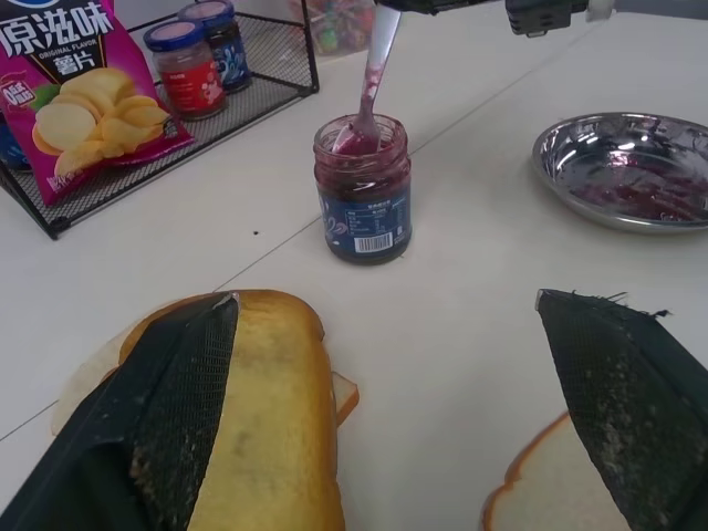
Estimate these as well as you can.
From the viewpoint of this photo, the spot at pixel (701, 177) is 29.8 cm away.
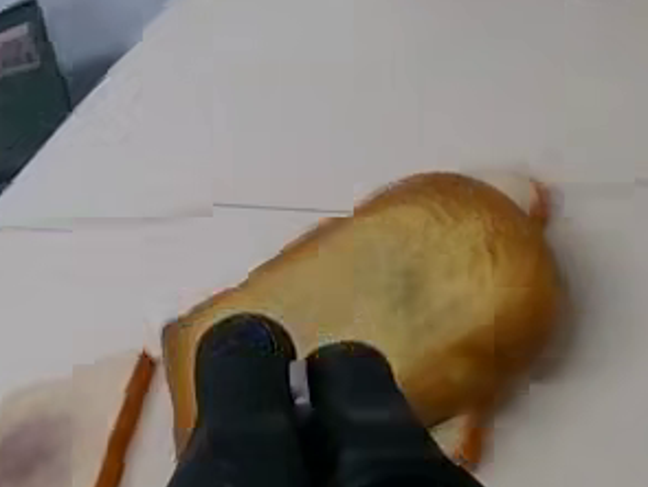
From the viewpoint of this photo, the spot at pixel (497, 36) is 44.8 cm away.
